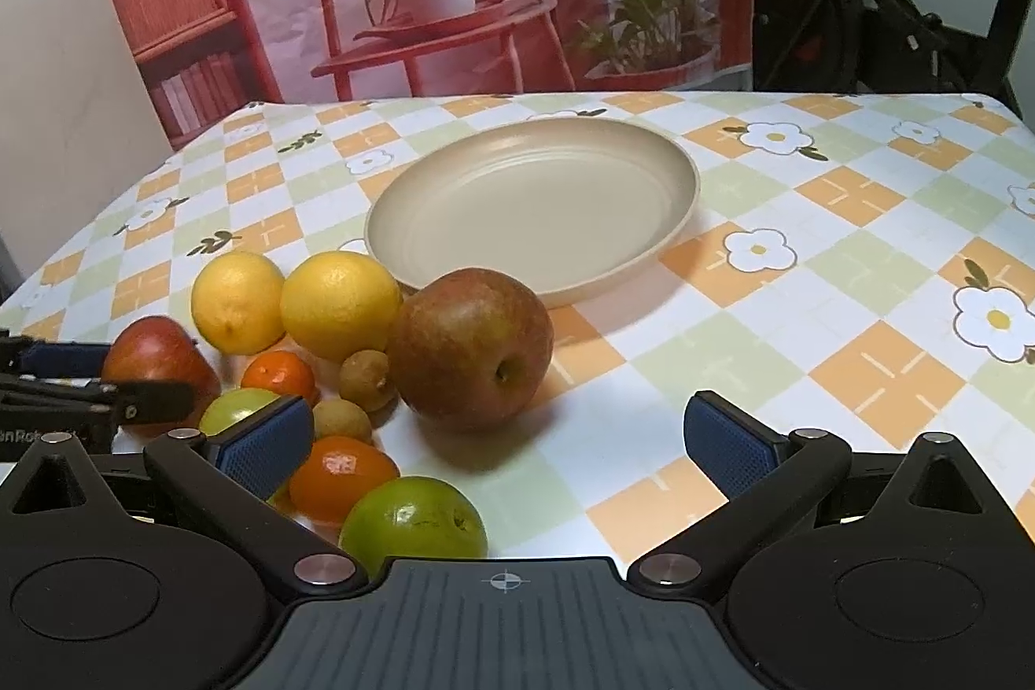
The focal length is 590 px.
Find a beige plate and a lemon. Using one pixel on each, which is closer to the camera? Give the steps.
Beige plate: at (562, 204), depth ≈ 36.5 cm
Lemon: at (339, 304), depth ≈ 26.4 cm
Comparison: 26.4 < 36.5
Closer: lemon
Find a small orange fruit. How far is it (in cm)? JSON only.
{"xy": [339, 471], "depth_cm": 19.9}
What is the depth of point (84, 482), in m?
0.063
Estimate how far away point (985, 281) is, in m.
0.235
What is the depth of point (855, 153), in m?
0.360
